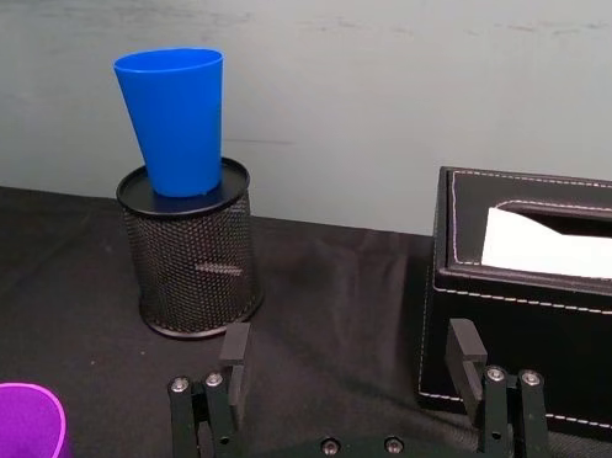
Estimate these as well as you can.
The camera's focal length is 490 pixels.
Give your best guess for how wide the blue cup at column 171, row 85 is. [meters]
About 0.050 meters.
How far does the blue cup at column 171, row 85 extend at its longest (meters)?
About 0.093 meters.
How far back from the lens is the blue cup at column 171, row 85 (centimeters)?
About 26.1 centimeters.
